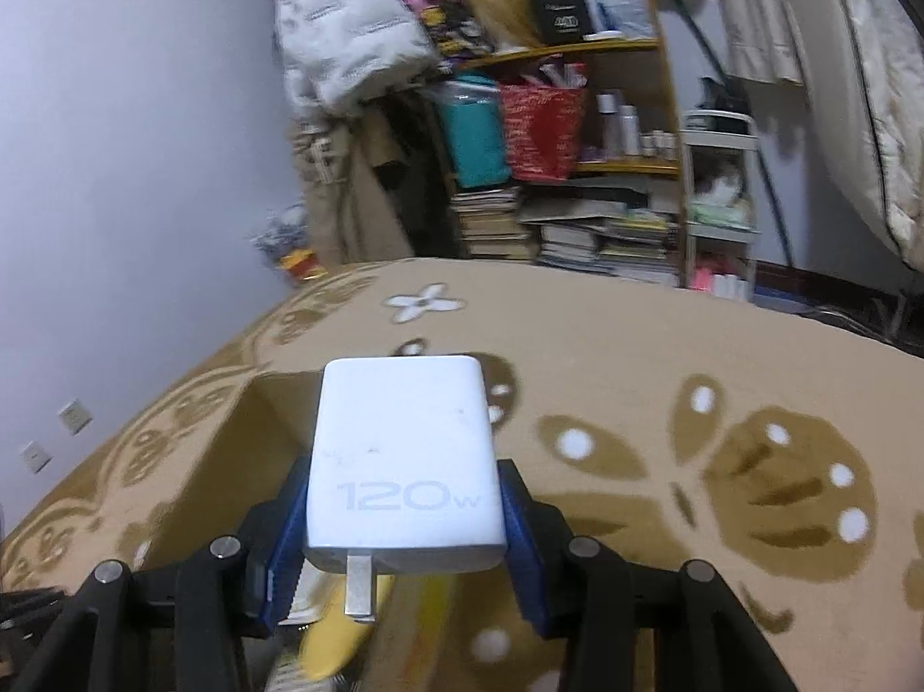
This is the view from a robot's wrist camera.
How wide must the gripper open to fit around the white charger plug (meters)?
The white charger plug: about 0.048 m.

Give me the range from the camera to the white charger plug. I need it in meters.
I'd say 0.099 m.

